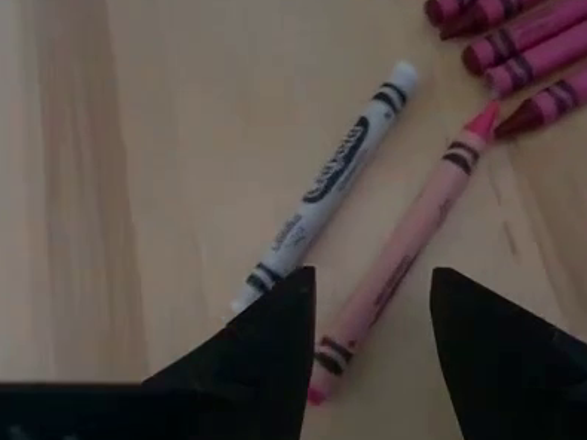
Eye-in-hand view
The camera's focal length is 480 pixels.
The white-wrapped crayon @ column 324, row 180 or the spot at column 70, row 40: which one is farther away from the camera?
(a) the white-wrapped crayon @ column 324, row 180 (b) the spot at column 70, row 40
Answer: b
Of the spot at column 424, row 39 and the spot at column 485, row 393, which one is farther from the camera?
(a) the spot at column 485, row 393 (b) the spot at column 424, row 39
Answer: b
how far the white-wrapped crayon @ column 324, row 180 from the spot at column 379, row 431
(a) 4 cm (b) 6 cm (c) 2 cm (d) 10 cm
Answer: b
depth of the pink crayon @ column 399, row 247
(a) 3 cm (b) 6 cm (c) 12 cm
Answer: c
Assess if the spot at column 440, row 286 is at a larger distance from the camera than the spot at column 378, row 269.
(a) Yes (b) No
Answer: b
